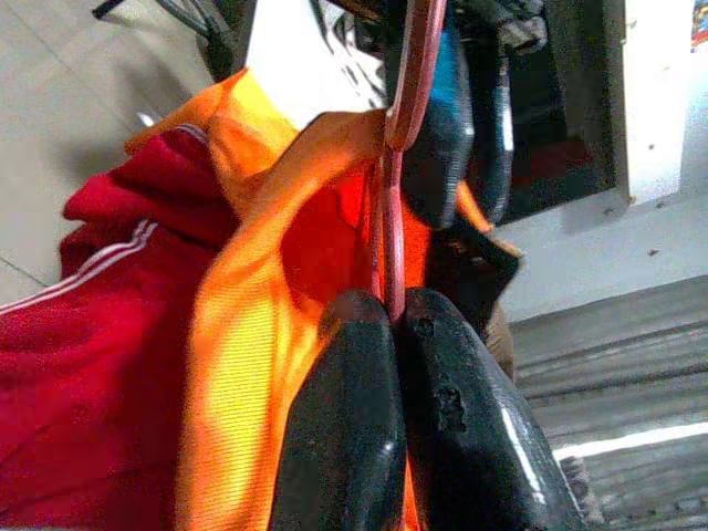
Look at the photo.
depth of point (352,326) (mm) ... 73
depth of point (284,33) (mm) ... 536
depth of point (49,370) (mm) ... 189
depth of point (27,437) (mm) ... 180
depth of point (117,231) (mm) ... 252
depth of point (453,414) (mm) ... 60
